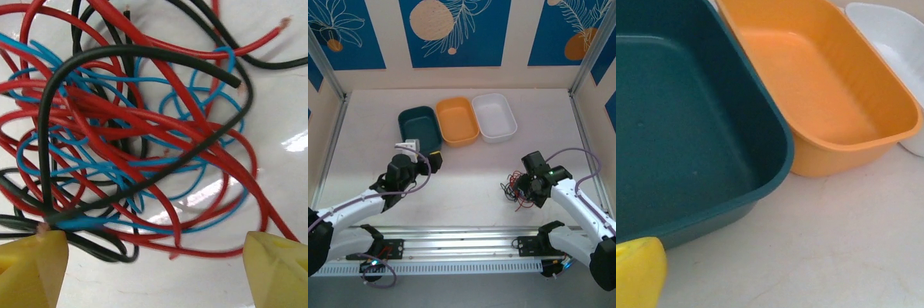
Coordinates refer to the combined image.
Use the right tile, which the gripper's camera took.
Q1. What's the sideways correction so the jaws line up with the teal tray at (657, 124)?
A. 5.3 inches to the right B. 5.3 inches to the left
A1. B. 5.3 inches to the left

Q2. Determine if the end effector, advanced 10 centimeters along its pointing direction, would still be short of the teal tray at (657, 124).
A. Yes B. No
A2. A. Yes

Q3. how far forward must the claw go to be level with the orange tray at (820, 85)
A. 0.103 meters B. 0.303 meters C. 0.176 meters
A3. B. 0.303 meters

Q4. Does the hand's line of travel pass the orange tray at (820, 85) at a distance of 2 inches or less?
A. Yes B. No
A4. A. Yes

